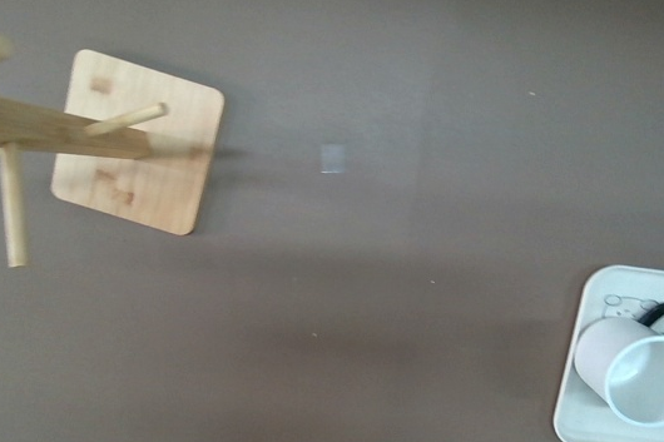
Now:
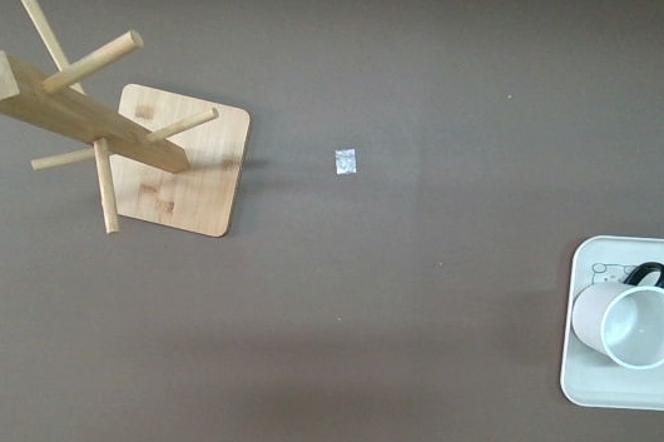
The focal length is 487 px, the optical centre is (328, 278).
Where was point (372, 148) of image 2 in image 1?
[365, 145]
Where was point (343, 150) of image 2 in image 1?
[331, 145]
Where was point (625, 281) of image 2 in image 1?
[641, 319]
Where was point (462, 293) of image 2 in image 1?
[454, 317]
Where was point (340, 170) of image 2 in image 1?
[326, 168]
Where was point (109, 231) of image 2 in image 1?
[15, 264]
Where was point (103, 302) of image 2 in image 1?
[55, 297]
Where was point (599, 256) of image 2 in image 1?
[614, 287]
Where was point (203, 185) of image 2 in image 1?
[167, 176]
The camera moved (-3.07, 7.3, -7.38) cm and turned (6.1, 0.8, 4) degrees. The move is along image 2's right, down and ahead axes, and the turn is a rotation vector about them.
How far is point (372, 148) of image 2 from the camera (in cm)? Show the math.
Same point in image 1: (365, 145)
Lens distortion: small
Without the rotation = (365, 145) rotated by (-6.1, -0.8, -4) degrees = (350, 197)
Parallax in y = 197 − 148 = 49 px
Pixels from centre = 197 − 278 = -81 px
Depth = (focal length × move down − pixels from centre × move ahead) ÷ parallax = (487 × 7.3 − (-81) × (-7.38)) ÷ 49 = (3555.1 − 597.78) ÷ 49 = 2957.32 ÷ 49 = 60.4 cm
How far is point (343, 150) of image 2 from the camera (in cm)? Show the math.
Same point in image 1: (331, 145)
Lens distortion: small
Without the rotation = (331, 145) rotated by (-6.1, -0.8, -4) degrees = (317, 200)
Parallax in y = 200 − 150 = 50 px
Pixels from centre = 200 − 278 = -78 px
Depth = (focal length × move down − pixels from centre × move ahead) ÷ parallax = (487 × 7.3 − (-78) × (-7.38)) ÷ 50 = (3555.1 − 575.64) ÷ 50 = 2979.46 ÷ 50 = 59.6 cm
